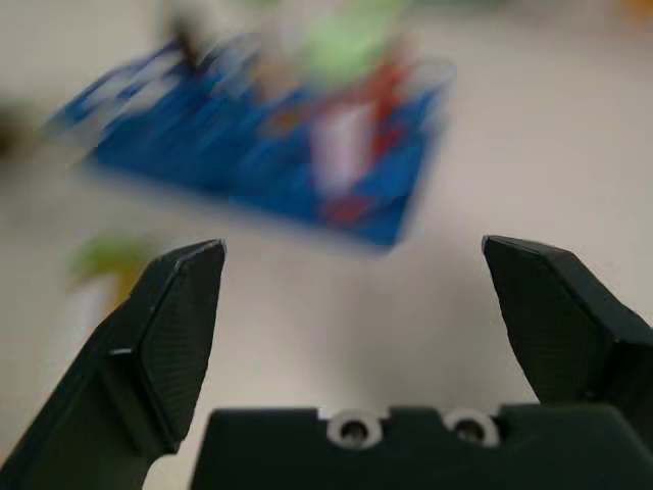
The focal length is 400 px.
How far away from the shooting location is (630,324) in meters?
0.06

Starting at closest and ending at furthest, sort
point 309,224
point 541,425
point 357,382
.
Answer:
1. point 541,425
2. point 357,382
3. point 309,224

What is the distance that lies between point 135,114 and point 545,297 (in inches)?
10.91

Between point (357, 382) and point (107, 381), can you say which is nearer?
point (107, 381)

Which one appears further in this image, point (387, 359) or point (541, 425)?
point (387, 359)

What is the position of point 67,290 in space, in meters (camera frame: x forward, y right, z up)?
(0.224, -0.142, -0.025)

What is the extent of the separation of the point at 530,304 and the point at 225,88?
258 millimetres

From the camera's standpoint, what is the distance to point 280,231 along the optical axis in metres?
0.25

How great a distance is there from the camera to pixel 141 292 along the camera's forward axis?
0.07 meters

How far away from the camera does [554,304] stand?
74 mm

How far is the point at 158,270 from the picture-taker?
77mm

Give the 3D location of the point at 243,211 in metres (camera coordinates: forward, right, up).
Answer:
(0.252, -0.049, 0.021)

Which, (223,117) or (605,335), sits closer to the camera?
(605,335)

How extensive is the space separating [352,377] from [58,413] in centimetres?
15.2

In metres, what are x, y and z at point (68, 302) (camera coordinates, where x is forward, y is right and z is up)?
(0.219, -0.138, -0.031)

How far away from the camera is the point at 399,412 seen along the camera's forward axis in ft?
0.18

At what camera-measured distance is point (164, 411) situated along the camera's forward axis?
0.07 metres

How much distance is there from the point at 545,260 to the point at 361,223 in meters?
0.15

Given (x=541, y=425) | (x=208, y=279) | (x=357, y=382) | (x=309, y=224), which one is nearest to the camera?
(x=541, y=425)

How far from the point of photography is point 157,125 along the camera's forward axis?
0.27m

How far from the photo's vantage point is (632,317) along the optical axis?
6.4cm

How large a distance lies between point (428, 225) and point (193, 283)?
0.19 meters
